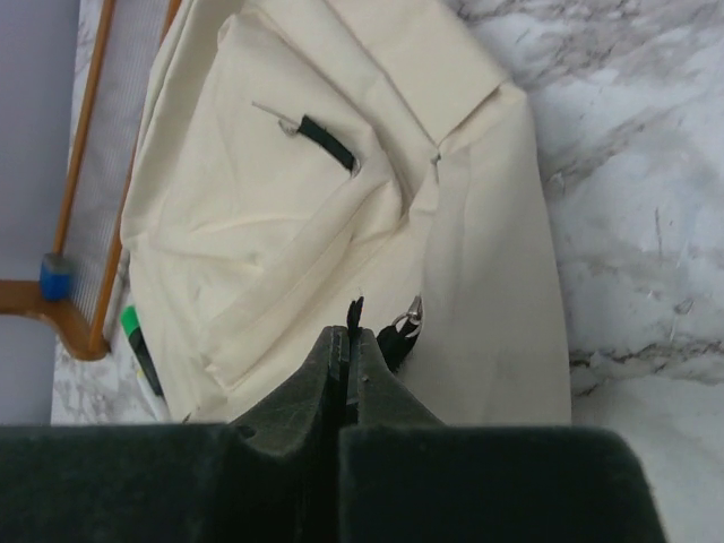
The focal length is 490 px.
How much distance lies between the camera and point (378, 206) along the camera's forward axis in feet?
0.908

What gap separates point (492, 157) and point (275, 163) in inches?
5.33

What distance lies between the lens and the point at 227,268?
0.325 meters

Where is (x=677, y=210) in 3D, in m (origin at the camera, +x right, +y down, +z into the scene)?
(0.138, -0.026, 0.210)

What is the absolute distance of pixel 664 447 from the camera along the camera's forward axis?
0.210m

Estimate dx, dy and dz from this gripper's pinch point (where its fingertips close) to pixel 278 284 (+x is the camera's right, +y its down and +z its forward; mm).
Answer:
(-47, -12, 147)

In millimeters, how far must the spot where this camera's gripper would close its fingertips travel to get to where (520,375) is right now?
113

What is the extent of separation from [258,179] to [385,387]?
245 millimetres

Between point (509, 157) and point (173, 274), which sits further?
point (173, 274)

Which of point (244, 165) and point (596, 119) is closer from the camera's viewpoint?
point (596, 119)

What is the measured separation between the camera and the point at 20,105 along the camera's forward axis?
685 millimetres

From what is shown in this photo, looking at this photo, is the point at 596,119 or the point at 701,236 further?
the point at 596,119

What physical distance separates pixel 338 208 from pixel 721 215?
0.597 ft

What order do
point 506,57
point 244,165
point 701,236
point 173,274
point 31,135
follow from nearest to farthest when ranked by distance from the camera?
point 701,236, point 506,57, point 244,165, point 173,274, point 31,135

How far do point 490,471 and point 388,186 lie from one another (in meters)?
0.248

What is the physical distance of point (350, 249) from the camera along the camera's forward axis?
0.287 metres

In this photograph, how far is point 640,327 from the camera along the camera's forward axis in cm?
21.8

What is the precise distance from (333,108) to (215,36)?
114 millimetres

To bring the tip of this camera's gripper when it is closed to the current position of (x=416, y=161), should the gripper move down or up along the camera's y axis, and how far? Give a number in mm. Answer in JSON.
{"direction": "up", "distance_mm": 81}

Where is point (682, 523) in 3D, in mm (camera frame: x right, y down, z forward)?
(137, 107, 204)

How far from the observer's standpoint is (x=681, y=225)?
20.9 cm

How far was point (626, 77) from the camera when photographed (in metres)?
0.226

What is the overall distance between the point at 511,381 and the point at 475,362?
1.9 centimetres

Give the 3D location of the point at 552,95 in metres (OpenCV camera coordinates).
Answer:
(0.097, -0.090, 0.249)

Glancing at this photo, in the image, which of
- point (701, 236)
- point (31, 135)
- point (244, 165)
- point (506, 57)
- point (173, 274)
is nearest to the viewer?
point (701, 236)

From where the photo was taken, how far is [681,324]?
0.680 ft

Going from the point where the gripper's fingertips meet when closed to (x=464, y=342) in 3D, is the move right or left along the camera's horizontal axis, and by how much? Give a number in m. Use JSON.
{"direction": "right", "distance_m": 0.050}
